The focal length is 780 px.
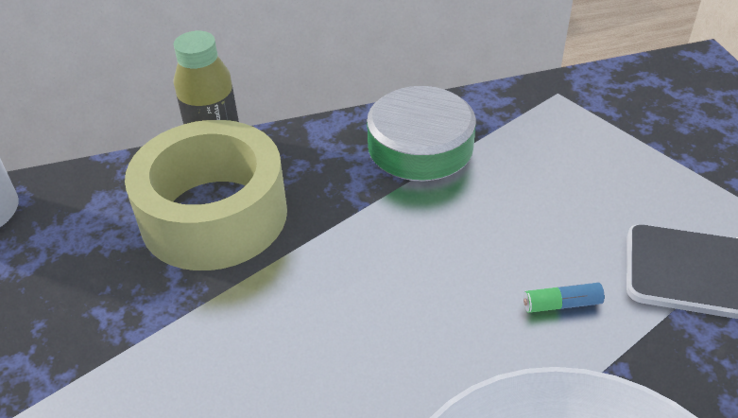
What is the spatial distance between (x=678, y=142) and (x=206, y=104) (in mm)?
377

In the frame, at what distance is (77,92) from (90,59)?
0.048 m

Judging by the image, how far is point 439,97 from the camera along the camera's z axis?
623 millimetres

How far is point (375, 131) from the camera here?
23.50 inches

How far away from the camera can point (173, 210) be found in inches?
20.48

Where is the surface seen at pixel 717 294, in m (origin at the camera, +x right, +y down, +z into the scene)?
(0.227, 0.056, 0.508)

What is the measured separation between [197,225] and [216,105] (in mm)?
114

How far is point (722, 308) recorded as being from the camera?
0.500 metres

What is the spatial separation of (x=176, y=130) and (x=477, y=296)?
0.836 feet

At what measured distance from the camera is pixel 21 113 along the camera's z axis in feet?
2.982

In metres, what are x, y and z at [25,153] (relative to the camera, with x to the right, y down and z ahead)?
(-0.421, -0.068, 0.948)

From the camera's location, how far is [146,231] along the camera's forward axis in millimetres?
538

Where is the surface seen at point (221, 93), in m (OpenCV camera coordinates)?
(-0.111, -0.087, 0.582)

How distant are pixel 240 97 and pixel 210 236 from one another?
1.591 ft

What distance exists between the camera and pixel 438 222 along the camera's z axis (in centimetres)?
57.2

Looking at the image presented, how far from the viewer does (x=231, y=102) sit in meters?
0.596

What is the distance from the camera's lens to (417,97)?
2.046 feet

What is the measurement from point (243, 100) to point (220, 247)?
482 millimetres
